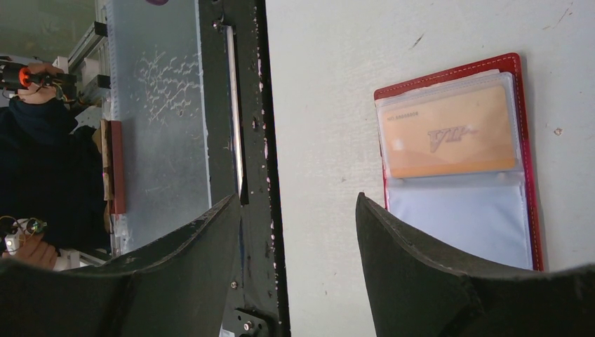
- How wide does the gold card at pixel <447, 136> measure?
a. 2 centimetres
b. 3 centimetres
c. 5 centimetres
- c.
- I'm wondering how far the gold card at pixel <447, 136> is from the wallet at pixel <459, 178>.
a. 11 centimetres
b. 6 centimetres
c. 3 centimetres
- c.
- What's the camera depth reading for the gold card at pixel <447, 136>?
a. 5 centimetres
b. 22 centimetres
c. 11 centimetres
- b.
